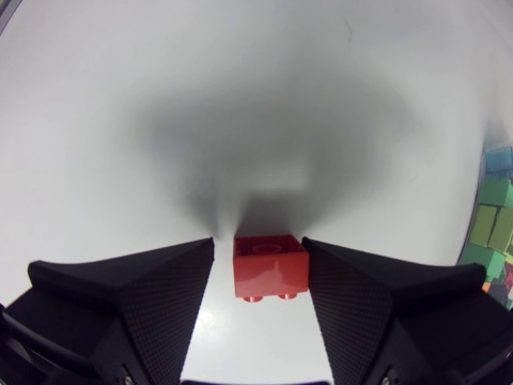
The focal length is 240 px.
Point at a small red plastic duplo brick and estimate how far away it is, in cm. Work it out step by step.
Position in the image: (269, 272)
Edges: (233, 269), (308, 266)
Size in pixels = √((308 - 233)² + (269 - 266)²) = 75 px
Physical size ≈ 3.4 cm
Depth = focal length × physical size / size in pixels = 240 × 3.4 / 75 = 10.9 cm
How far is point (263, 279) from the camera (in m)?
0.105
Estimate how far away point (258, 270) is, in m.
0.104
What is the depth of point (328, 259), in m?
0.088
